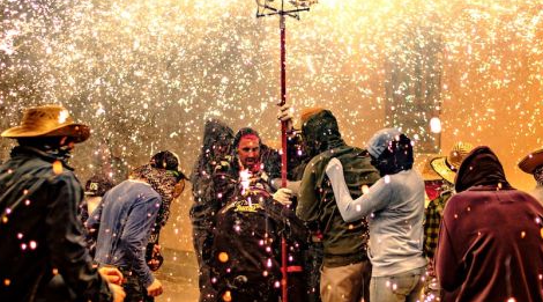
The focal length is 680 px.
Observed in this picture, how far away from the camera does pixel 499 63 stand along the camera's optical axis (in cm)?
899

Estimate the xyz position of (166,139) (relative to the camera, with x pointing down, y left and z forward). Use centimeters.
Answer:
(-22, 198, 1292)

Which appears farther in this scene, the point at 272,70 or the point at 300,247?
the point at 272,70

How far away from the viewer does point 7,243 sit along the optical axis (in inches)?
120

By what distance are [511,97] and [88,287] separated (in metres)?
7.10

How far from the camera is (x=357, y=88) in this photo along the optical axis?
10.7 meters

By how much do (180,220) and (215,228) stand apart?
7672 mm

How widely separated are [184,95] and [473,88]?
5.80 m

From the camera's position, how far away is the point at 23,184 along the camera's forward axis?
123 inches

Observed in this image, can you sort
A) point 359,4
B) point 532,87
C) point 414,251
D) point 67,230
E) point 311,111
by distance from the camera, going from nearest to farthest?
point 67,230 → point 414,251 → point 311,111 → point 532,87 → point 359,4

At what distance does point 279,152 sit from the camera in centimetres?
661

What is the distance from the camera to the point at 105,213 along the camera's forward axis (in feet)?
15.7

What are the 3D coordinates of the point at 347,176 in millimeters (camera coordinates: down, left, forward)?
(181, -539, 4820)

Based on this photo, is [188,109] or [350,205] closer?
[350,205]

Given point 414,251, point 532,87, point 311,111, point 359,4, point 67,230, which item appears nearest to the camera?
point 67,230

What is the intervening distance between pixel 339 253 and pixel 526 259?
6.47ft

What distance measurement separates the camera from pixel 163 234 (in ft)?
41.1

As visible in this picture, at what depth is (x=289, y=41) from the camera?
1177 centimetres

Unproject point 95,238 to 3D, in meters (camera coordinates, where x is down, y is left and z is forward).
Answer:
(0.72, 1.44, 5.60)

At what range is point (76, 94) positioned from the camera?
1441 centimetres

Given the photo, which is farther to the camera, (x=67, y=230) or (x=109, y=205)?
(x=109, y=205)

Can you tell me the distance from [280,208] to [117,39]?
32.7 ft

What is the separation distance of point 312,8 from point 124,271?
25.3ft
